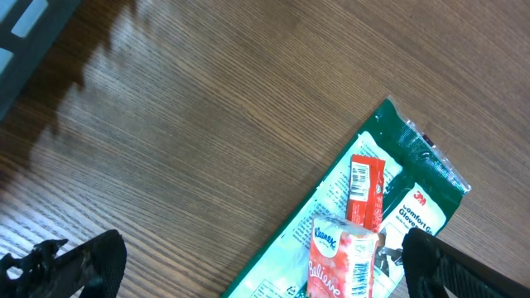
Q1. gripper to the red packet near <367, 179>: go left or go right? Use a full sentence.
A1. The side of the gripper that the red packet near <367, 179> is on is the right.

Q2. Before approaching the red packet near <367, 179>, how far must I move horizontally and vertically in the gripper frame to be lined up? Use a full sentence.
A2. The gripper should go 3.4 inches to the right and 2.0 inches down.

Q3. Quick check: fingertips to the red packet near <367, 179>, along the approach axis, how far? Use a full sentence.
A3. Ignoring sideways offset, the red packet near <367, 179> is ahead of the fingertips along the gripper's axis by 4.9 inches.

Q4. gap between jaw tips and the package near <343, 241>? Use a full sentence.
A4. The separation between the fingertips and the package near <343, 241> measures 4.5 inches.

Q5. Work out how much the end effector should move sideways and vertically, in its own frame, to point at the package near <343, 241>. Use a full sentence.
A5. Move the gripper 2.2 inches to the right and 2.7 inches down.

